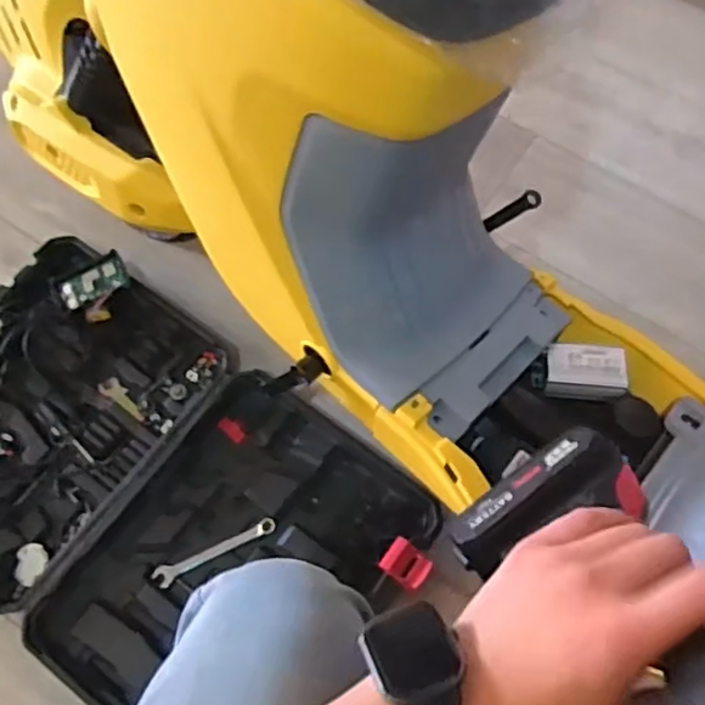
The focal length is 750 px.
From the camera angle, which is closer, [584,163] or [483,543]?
[483,543]

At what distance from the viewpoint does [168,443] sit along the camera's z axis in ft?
3.00

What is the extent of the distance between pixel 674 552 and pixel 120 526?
68.8 cm

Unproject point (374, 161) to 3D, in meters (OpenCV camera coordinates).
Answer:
(0.018, -0.151, 0.590)

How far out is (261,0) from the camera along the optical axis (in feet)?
1.56

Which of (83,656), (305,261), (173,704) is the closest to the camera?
(173,704)

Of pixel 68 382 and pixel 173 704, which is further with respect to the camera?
pixel 68 382

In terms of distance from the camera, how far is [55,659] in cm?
81.4

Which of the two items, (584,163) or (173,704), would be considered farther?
(584,163)

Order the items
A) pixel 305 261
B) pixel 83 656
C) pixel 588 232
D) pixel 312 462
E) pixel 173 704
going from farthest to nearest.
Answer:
pixel 588 232 > pixel 312 462 > pixel 83 656 > pixel 305 261 > pixel 173 704

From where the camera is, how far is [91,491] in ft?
2.95

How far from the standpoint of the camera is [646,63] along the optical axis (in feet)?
3.91

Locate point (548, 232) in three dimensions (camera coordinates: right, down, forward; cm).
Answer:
(28.8, -17.6, 109.5)

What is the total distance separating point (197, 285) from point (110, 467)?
0.891 ft

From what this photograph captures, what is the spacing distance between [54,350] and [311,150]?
55.1cm

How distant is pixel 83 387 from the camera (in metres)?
0.95

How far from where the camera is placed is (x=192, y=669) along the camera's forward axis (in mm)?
388

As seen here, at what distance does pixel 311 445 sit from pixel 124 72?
48.2 cm

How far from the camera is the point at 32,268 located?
0.98 metres

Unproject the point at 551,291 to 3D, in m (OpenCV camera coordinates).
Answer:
(0.211, -0.065, 0.794)

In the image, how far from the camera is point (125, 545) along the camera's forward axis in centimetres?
86.7

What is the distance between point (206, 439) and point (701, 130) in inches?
34.80

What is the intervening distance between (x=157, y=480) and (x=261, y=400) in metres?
0.16
